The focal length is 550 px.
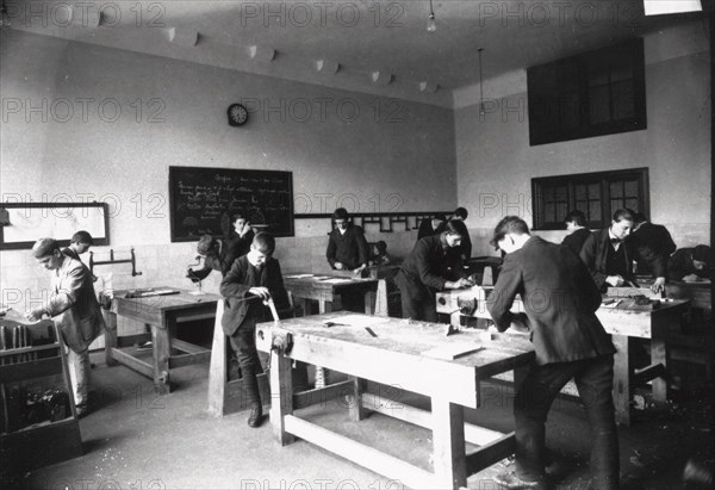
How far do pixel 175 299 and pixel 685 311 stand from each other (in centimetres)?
470

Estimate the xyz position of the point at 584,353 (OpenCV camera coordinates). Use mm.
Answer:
(1146, 548, 2777)

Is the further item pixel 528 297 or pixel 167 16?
pixel 167 16

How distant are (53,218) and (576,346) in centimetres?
589

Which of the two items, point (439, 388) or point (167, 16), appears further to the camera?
point (167, 16)

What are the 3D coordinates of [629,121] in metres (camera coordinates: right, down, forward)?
(4.21, -1.92, 8.50)

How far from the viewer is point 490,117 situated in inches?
415

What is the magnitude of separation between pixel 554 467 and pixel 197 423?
2.64 m

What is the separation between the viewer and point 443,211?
10.9 metres

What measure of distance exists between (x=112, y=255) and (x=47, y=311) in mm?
2681

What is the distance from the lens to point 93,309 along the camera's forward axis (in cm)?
471

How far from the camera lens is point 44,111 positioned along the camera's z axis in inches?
249

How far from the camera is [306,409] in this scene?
458 centimetres

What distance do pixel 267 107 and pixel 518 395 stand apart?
647 cm

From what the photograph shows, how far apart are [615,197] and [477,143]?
9.56 ft

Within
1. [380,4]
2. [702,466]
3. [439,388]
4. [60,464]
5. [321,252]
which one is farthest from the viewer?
[321,252]

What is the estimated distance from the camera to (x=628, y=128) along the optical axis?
8523mm

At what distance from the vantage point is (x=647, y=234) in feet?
23.1

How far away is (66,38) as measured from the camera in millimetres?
6477

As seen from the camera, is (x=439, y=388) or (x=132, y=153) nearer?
(x=439, y=388)

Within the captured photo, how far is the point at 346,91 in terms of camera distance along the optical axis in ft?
30.8

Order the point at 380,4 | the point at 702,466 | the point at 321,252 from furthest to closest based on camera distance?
the point at 321,252
the point at 380,4
the point at 702,466

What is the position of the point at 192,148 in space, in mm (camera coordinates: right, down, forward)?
(-2250, -1316, 7496)
